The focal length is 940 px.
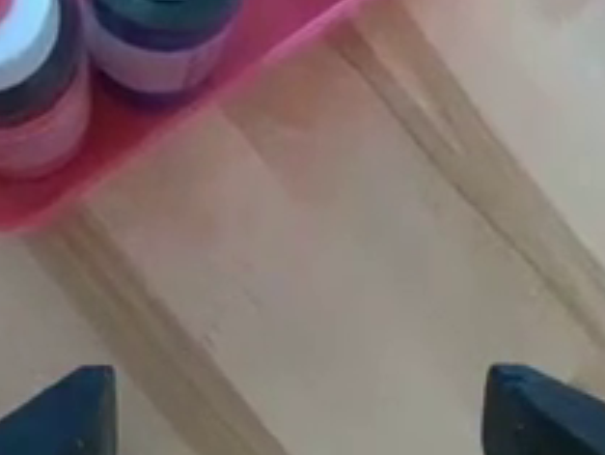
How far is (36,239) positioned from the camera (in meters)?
0.243

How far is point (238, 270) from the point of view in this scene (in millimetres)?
252

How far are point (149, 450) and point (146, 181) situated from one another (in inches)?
2.78

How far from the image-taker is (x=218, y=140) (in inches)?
10.03

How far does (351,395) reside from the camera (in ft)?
0.834

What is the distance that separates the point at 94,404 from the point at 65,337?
0.507ft

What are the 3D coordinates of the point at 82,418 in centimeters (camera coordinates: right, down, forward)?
(-2.1, 1.8, 8.9)

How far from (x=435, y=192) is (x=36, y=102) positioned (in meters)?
0.127

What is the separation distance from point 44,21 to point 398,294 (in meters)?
0.136

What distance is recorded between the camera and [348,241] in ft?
0.848

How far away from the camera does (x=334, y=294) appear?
0.256 metres

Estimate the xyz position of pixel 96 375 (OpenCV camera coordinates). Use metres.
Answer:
(-0.023, 0.016, 0.102)

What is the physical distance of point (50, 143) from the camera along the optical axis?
8.06 inches

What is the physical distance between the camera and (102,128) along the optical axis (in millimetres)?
241

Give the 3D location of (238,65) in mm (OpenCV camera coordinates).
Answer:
(-18, -43, 256)

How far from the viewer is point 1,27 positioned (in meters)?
0.150

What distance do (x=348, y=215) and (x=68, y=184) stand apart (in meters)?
0.075
